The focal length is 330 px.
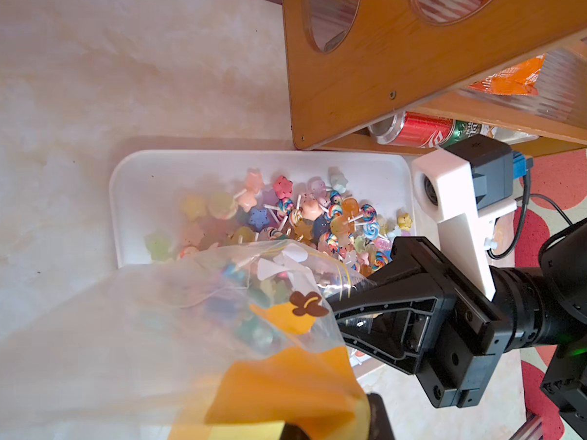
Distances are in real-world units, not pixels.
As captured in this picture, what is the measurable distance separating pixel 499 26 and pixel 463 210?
10.2 centimetres

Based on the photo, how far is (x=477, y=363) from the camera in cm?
19.0

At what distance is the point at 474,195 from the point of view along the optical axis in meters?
0.190

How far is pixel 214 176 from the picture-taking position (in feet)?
1.087

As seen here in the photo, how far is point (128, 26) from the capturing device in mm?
307

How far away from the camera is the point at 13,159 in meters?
0.263

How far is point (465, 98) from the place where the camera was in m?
0.301

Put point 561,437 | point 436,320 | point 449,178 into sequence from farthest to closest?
1. point 561,437
2. point 436,320
3. point 449,178

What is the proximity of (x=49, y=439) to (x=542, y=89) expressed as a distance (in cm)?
61.7

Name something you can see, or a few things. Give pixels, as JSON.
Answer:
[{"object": "bag", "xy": [188, 337]}]

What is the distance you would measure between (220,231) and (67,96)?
159 millimetres

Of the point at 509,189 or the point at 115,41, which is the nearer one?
the point at 509,189

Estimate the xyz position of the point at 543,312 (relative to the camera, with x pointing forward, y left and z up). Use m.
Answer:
(0.208, -0.172, -0.060)

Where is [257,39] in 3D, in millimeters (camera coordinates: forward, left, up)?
(371, 38, 187)

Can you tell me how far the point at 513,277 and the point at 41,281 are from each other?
355 millimetres

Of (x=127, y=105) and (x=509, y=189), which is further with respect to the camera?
(x=127, y=105)

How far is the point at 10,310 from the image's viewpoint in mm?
257

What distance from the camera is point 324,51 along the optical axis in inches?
13.14
